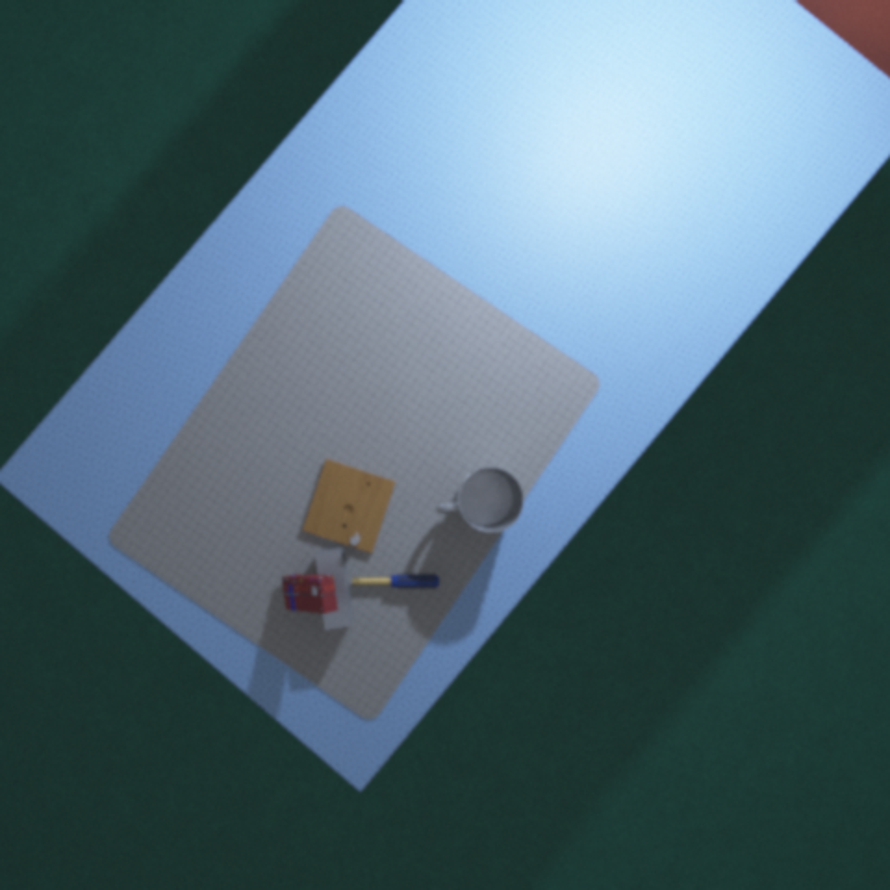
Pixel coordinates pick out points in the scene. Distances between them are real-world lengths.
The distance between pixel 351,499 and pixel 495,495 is 20 cm.
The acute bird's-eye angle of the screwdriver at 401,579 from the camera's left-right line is 0°.
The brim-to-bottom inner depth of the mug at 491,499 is 8 cm.
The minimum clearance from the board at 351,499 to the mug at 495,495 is 7 cm.
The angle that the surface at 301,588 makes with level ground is 51°.
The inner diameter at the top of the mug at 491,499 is 8 cm.
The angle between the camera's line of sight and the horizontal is 87°.
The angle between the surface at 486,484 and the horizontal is 0°.
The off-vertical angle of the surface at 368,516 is 90°.
